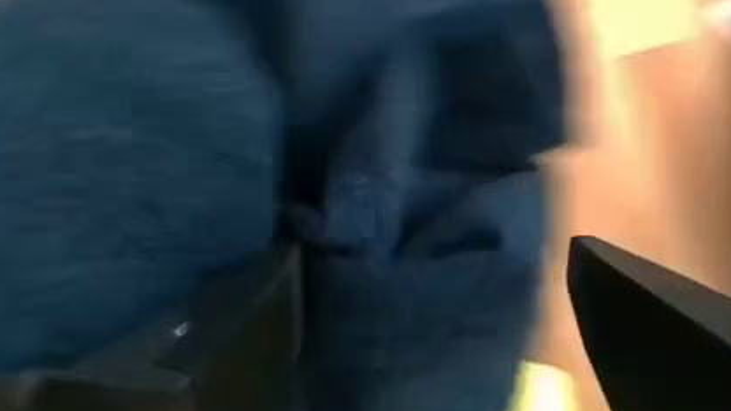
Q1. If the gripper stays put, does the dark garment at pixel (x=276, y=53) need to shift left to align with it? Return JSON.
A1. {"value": false}

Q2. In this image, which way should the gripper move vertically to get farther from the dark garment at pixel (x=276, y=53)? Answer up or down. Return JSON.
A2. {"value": "down"}

